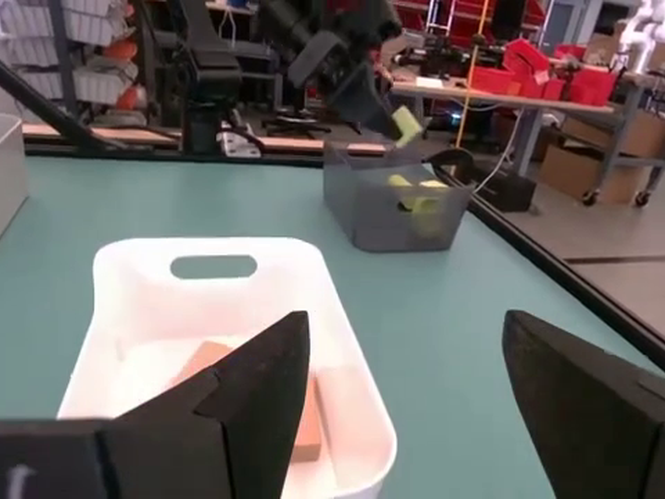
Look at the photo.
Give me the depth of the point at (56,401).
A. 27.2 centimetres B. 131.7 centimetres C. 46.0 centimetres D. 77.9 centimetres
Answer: A
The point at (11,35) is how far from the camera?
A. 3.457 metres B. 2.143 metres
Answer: B
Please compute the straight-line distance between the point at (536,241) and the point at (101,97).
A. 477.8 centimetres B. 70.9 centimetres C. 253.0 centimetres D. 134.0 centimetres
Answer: C
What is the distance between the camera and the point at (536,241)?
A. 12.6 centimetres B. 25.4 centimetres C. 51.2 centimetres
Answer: C
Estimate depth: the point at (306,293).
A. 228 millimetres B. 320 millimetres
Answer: B
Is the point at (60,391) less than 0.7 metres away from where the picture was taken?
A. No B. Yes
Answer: B
